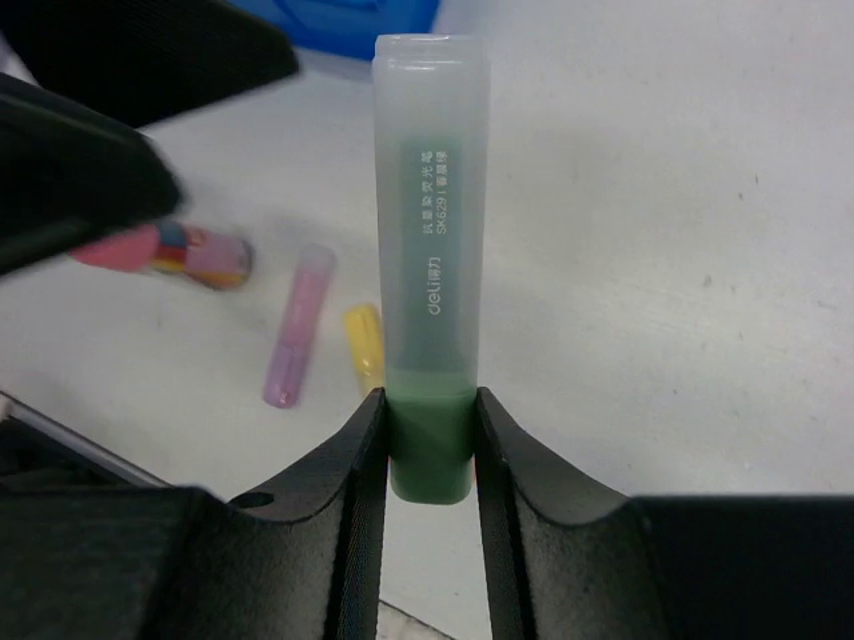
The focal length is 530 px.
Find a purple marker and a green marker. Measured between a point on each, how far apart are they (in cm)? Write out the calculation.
Purple marker: at (315, 266), depth: about 37.9 cm
Green marker: at (431, 79), depth: about 9.4 cm
Offset across the image: about 8.7 cm
Depth offset = 37.9 - 9.4 = 28.5 cm
Distance = sqrt(offset across the image^2 + depth offset^2) = sqrt(8.7^2 + 28.5^2) = 29.8 cm
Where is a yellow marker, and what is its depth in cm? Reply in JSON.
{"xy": [363, 327], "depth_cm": 35.6}
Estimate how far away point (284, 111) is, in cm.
40.1
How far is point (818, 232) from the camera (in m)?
0.295
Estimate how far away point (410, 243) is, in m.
0.108
